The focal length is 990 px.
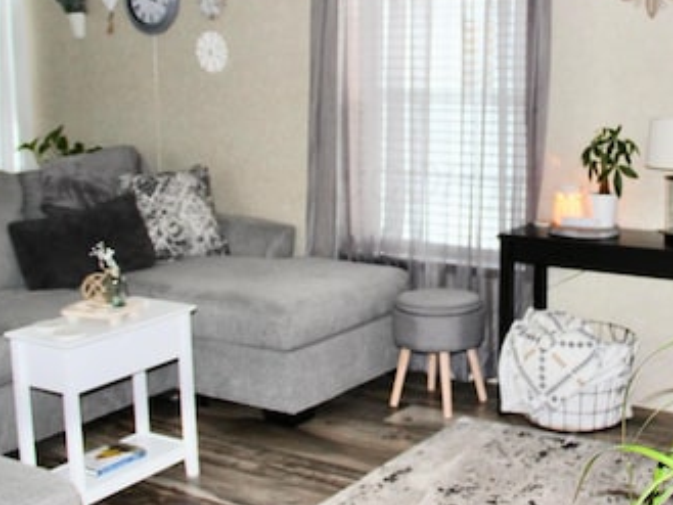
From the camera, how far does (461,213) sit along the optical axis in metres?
4.44

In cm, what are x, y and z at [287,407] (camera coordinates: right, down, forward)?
(-18, 61, 398)

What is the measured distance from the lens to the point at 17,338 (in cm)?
325

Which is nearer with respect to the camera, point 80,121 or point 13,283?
point 13,283

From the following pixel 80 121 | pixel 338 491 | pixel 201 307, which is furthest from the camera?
pixel 80 121

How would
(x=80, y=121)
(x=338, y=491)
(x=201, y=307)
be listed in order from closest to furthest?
1. (x=338, y=491)
2. (x=201, y=307)
3. (x=80, y=121)

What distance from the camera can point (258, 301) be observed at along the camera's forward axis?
4.00m

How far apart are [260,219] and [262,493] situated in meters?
1.89

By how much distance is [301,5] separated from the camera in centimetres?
486

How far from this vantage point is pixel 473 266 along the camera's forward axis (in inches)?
174

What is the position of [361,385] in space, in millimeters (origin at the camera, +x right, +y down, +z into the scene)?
(115, 588, 4462)

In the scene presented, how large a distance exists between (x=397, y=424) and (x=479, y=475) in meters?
0.63

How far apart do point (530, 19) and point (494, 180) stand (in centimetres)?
72

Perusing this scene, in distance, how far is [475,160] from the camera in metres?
4.34

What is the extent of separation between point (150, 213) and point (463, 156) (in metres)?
1.52

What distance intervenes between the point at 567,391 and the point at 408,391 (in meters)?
0.87

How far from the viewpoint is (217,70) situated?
5.25 metres

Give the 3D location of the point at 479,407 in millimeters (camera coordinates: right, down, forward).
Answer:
(605, 655, 4179)

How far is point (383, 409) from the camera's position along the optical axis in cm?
419

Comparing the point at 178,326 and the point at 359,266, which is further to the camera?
the point at 359,266

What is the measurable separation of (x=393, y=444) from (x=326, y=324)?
1.89ft

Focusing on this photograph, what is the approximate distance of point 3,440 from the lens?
3.71 m
